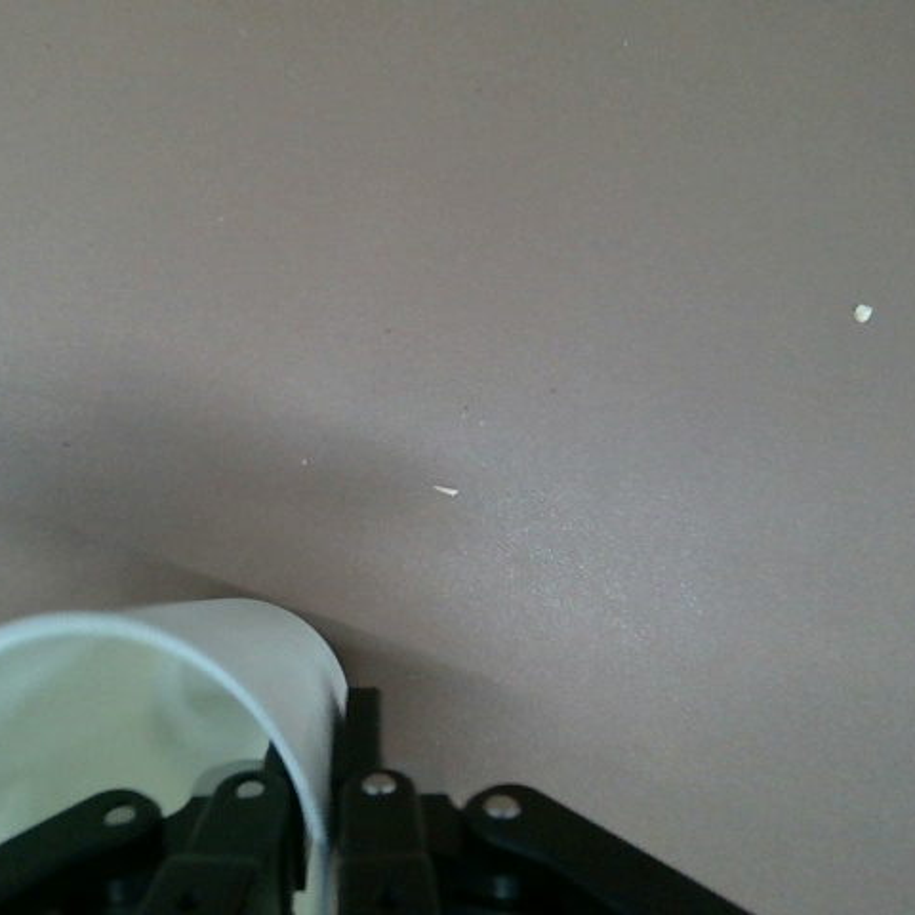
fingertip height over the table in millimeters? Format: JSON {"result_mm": 30}
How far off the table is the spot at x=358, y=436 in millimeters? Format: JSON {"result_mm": 0}
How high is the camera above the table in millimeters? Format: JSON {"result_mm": 198}
